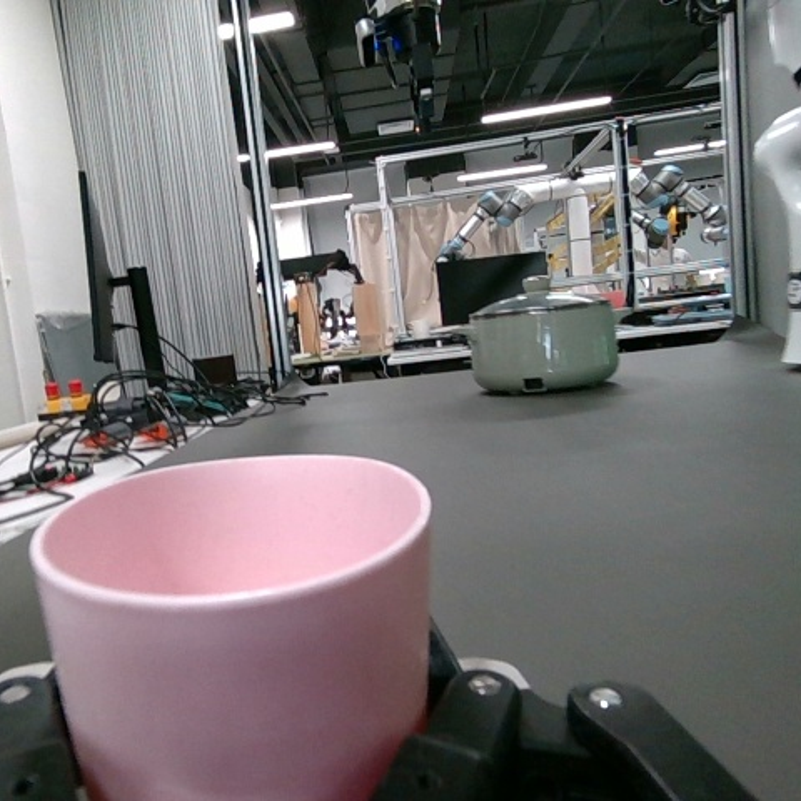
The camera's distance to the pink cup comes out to 3.3 inches.
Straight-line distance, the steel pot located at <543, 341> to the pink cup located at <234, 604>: 40.4 inches.
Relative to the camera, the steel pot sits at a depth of 40.5 inches.
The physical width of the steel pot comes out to 8.9 inches.
